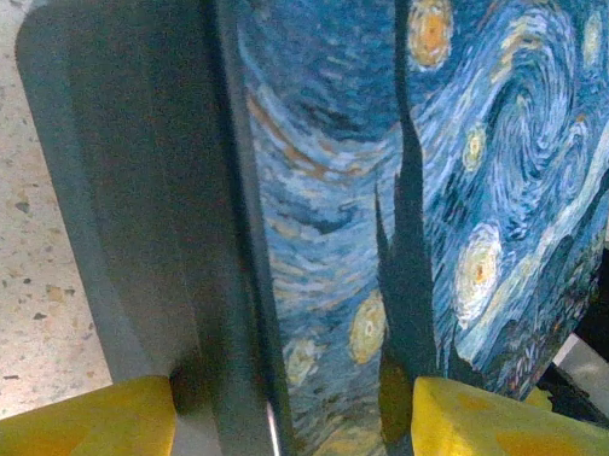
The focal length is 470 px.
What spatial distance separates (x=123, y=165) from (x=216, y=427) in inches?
1.87

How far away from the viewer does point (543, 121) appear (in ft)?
0.371

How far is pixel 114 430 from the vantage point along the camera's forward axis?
0.220 feet

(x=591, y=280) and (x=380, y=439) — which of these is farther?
(x=591, y=280)

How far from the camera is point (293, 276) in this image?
64 millimetres

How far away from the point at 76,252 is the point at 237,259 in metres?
0.066

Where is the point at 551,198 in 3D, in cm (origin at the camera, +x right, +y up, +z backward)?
(6.6, 0.8, -12.9)

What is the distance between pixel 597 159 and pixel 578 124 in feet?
0.094

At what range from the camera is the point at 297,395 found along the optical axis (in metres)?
0.069

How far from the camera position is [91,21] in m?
0.068

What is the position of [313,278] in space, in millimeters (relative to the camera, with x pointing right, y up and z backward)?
(1, -7, -67)

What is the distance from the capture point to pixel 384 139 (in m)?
0.072

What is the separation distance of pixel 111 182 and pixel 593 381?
0.213 m

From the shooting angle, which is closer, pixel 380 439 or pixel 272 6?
pixel 272 6

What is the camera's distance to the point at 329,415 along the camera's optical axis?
7.5 centimetres

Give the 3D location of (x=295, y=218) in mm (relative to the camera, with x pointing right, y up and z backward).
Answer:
(-1, 1, -63)

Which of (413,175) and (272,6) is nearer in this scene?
(272,6)

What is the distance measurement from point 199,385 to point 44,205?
2.36 inches

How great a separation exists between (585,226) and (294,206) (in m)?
0.137

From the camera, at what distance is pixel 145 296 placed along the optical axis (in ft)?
0.280

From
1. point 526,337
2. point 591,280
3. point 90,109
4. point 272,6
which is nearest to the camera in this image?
point 272,6

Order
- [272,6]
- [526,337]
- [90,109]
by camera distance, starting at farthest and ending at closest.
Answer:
[526,337] > [90,109] > [272,6]

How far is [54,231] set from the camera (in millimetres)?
110
